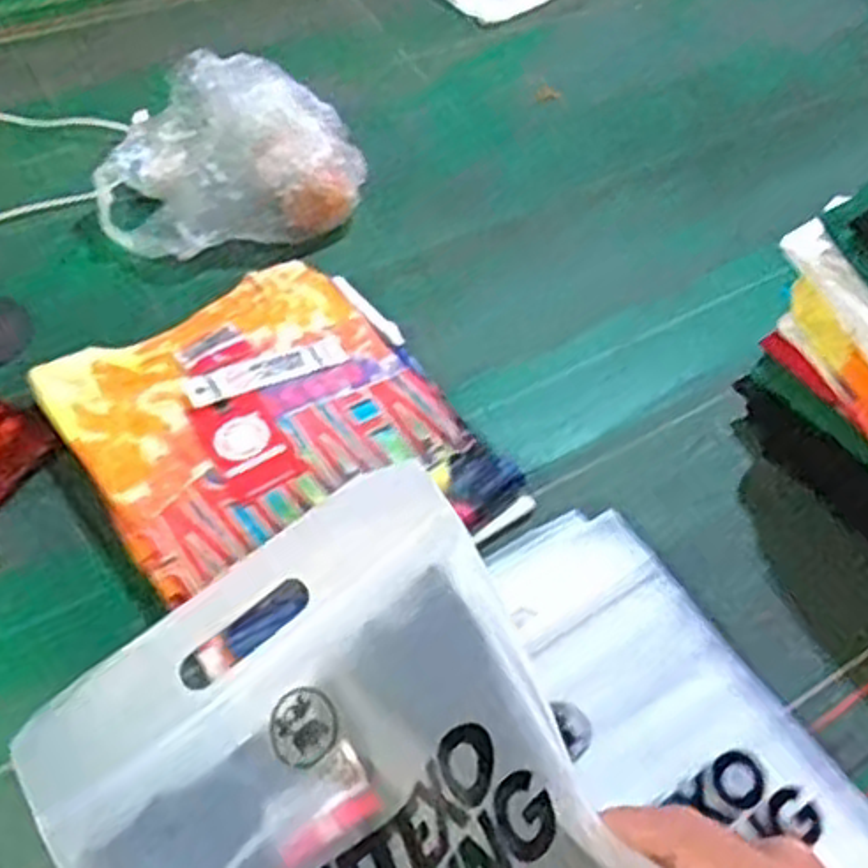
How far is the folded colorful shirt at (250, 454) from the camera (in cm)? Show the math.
Edge pixels: (29, 373), (533, 507)
Real size: about 36.5 cm
Size in the image = sqrt((533 - 29)^2 + (507 - 373)^2) = 522 px
Focal length: about 1060 px
Depth = focal length * real size / size in the image = 1060 * 36.5 / 522 = 74.1 cm
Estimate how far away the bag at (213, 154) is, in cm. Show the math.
Edge pixels: (93, 173), (367, 171)
Real size: about 23.9 cm
Size in the image = sqrt((367 - 93)^2 + (173 - 171)^2) = 274 px
Depth = focal length * real size / size in the image = 1060 * 23.9 / 274 = 92.5 cm
